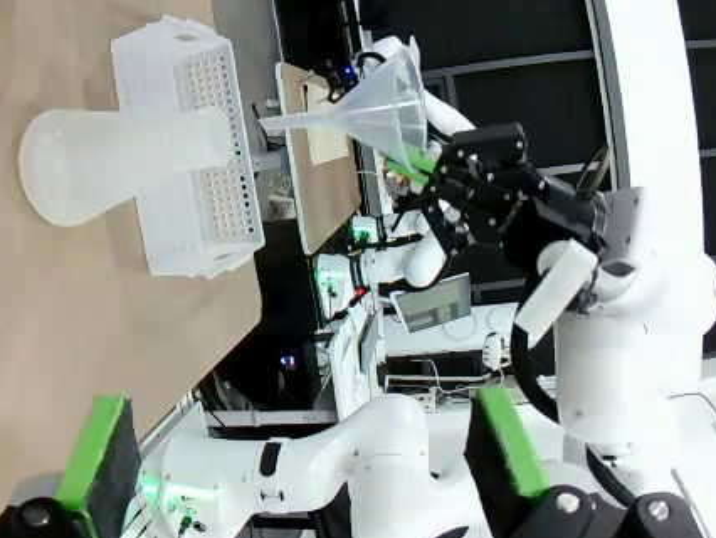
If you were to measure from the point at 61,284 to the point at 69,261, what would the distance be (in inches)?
1.03

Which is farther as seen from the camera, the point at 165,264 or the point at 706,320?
the point at 165,264

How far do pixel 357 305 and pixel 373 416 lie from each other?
4.346ft

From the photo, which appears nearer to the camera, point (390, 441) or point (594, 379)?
point (594, 379)

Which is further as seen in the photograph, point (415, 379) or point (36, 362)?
point (415, 379)

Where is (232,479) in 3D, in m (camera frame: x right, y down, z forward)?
(-0.176, 0.306, 0.831)

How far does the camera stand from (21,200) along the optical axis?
1.443 ft

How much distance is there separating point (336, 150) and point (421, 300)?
81.7 centimetres

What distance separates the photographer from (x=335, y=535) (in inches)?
96.05

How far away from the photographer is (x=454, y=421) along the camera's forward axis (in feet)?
15.381

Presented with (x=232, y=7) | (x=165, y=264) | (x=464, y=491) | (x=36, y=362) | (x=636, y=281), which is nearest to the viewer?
(x=36, y=362)

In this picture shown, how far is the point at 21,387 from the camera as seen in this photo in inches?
16.39

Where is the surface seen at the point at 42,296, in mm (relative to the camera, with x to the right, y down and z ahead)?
(-260, 25, 458)

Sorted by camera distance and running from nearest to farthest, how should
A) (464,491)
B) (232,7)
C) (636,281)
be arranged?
(636,281), (464,491), (232,7)

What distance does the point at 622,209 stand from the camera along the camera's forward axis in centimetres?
45.7

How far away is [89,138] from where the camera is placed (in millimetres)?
526

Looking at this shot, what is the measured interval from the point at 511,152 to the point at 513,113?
4.295 meters

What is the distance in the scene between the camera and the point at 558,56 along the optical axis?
167.31 inches

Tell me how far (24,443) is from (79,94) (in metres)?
0.334

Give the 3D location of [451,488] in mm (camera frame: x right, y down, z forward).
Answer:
(128, 293, 775)

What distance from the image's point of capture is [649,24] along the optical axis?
3862 mm

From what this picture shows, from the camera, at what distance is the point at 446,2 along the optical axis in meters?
4.307

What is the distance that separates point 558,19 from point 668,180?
1.455 m
